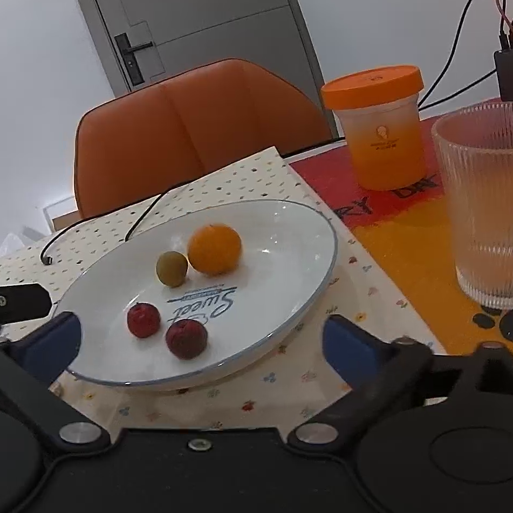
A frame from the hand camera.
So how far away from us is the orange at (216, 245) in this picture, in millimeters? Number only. 314
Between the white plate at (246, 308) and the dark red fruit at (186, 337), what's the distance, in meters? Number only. 0.052
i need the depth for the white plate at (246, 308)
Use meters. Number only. 0.271
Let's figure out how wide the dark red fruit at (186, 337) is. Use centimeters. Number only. 2.6
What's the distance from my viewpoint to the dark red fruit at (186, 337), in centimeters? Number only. 23.9
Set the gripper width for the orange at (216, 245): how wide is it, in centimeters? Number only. 4.2
